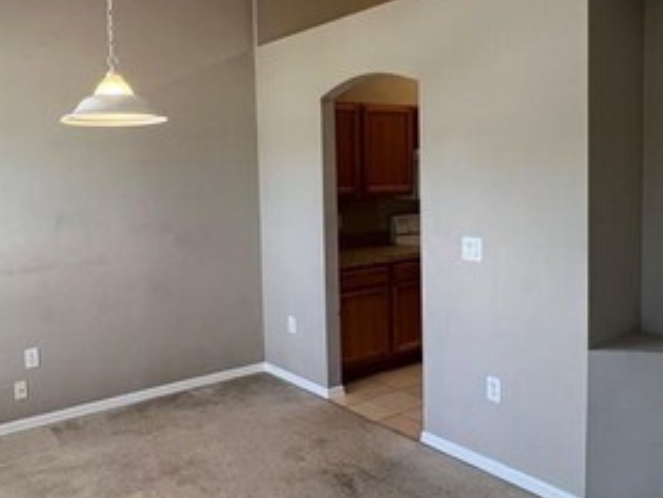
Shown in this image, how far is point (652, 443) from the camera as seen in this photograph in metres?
3.21

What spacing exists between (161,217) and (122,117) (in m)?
1.93

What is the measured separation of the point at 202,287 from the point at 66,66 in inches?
71.7

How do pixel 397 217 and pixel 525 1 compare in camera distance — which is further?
pixel 397 217

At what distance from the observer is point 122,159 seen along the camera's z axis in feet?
14.8

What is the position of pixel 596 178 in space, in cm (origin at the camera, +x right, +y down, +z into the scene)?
(117, -33, 312)

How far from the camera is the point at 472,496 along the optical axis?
11.4ft

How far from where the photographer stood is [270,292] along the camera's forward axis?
518cm

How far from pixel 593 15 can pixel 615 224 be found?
951mm

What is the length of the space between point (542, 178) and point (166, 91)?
271 cm

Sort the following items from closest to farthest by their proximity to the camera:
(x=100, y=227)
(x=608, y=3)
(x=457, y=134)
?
(x=608, y=3) < (x=457, y=134) < (x=100, y=227)

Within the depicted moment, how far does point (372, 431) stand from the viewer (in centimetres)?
427

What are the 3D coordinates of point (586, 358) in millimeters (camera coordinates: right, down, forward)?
(1138, 482, 3198)

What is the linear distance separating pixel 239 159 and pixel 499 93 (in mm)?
2230

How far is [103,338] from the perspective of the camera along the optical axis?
4568 mm

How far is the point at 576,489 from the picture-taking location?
3324 mm

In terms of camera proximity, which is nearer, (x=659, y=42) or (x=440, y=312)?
(x=659, y=42)

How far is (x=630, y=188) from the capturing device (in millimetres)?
3309

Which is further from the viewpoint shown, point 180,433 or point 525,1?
point 180,433

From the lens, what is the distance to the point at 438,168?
3.80 metres

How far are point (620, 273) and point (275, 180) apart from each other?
99.2 inches

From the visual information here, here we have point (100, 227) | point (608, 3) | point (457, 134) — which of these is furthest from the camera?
point (100, 227)

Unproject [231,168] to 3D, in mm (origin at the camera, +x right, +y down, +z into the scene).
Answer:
(-769, -619, 5011)
